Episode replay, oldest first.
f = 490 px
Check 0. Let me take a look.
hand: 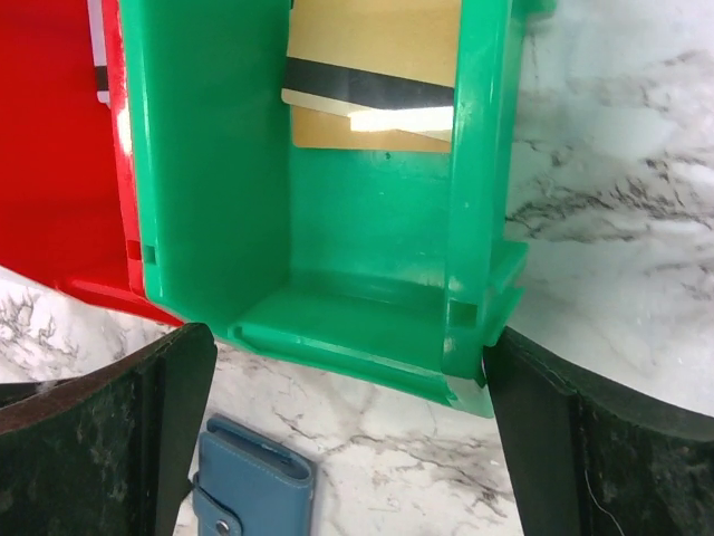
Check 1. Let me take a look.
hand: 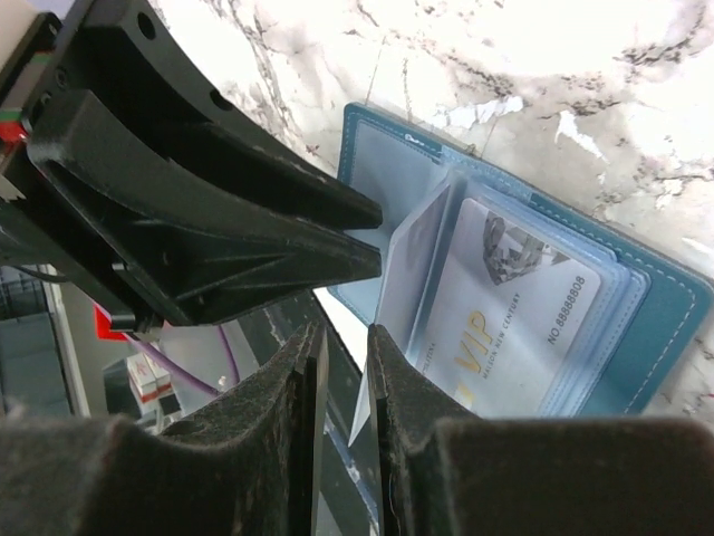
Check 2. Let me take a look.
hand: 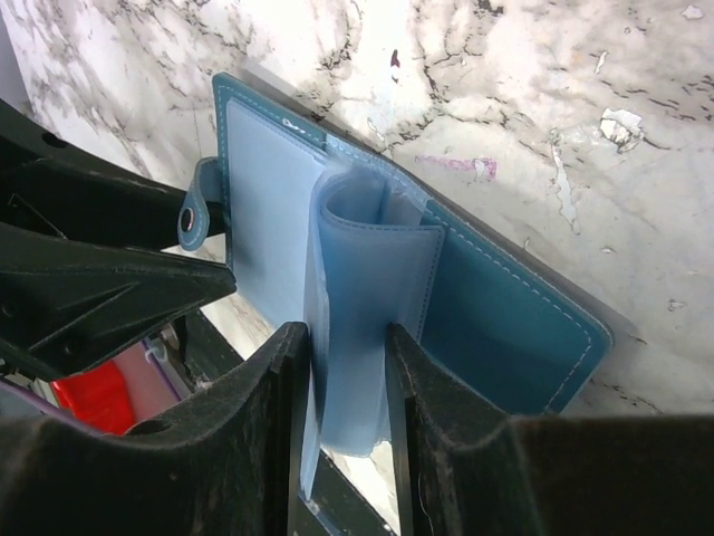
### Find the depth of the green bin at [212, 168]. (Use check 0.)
17.6cm.

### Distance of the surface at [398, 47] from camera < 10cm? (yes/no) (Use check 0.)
No.

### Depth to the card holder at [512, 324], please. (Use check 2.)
12.5cm.

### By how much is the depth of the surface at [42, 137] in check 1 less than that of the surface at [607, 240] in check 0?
5.8cm.

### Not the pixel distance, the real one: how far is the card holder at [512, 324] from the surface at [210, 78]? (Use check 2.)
16.4cm.

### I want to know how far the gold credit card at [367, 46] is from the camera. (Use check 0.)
17.6cm.

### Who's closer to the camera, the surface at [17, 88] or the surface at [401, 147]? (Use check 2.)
The surface at [401, 147].

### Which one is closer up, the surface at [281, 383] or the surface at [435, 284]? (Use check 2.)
The surface at [281, 383].

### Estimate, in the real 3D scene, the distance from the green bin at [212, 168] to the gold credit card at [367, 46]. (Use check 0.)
7.1cm.

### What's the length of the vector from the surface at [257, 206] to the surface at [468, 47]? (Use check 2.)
10.6cm.

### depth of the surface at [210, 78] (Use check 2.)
20.8cm.

